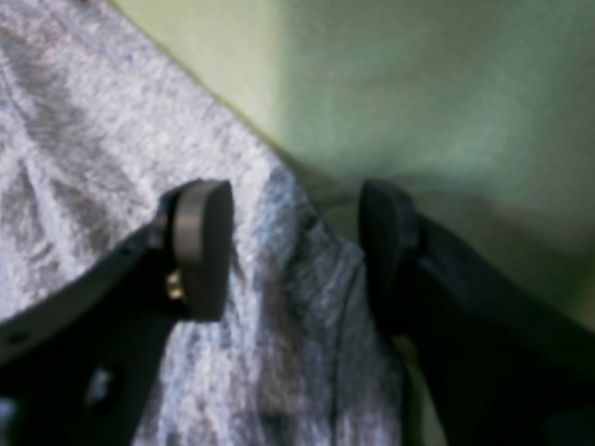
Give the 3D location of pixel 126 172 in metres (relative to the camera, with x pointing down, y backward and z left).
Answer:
(-0.021, -0.142, 0.072)

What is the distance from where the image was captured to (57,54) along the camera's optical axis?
0.17 meters

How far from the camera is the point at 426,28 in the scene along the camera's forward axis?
123mm

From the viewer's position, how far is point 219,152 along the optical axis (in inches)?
5.49

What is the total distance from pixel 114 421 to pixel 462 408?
0.231ft

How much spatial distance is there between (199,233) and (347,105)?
0.08 m

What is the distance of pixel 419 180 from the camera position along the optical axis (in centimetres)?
11.6

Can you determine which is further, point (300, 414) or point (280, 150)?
point (280, 150)

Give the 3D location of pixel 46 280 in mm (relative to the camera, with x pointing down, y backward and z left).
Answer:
(24, -141, 106)

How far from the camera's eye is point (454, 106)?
0.12 metres

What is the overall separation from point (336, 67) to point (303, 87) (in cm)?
1.4

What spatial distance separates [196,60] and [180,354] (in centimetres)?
12.1

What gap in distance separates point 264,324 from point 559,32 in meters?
0.13

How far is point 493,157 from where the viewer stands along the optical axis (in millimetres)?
111

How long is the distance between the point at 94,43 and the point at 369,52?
13.6 cm

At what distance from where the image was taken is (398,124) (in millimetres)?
120

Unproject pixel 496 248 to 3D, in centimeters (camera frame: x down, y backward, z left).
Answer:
(0.8, -10.8, -6.3)

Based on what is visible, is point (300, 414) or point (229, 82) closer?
point (300, 414)

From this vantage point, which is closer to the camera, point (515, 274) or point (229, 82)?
point (515, 274)

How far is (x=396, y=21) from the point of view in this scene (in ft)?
0.41

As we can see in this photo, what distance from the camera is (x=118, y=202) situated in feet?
0.45
